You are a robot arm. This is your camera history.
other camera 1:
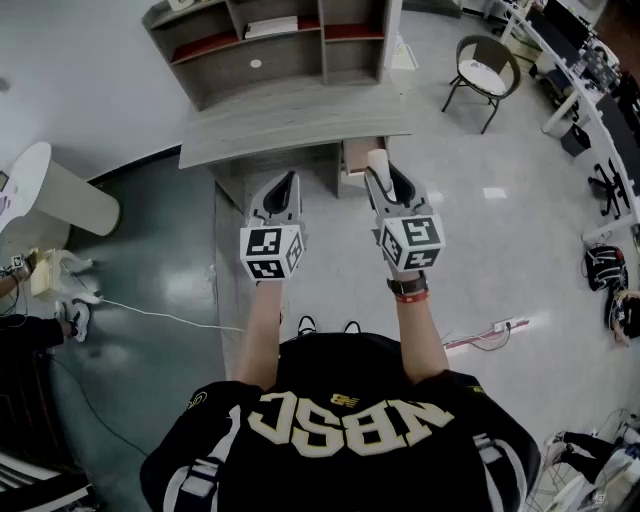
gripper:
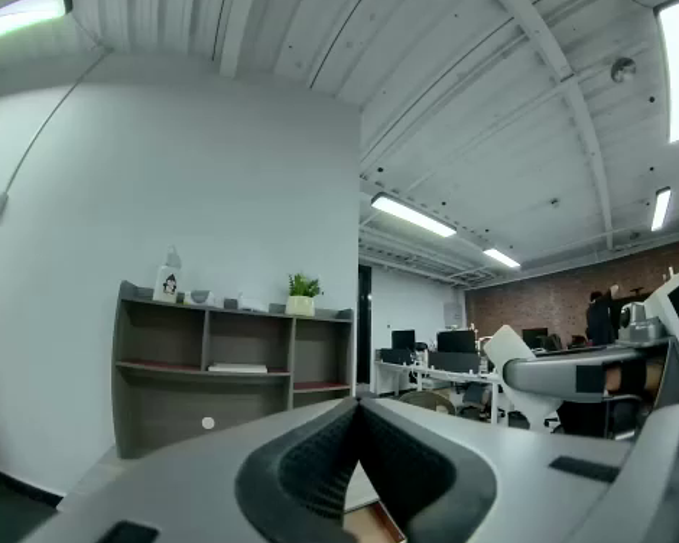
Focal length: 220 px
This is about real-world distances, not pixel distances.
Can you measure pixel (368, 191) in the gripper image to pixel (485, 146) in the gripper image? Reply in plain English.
Pixel (368, 191) in the gripper image and pixel (485, 146) in the gripper image are 1.26 m apart.
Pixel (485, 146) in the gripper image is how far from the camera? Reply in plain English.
The depth at pixel (485, 146) in the gripper image is 1.68 m.
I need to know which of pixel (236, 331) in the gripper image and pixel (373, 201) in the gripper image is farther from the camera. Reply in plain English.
Depth comparison of pixel (236, 331) in the gripper image and pixel (373, 201) in the gripper image: the farther is pixel (373, 201) in the gripper image.
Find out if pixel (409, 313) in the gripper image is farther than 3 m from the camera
Yes
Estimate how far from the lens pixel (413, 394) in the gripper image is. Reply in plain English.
Relative to the camera, pixel (413, 394) in the gripper image sits at a depth of 1.75 m.
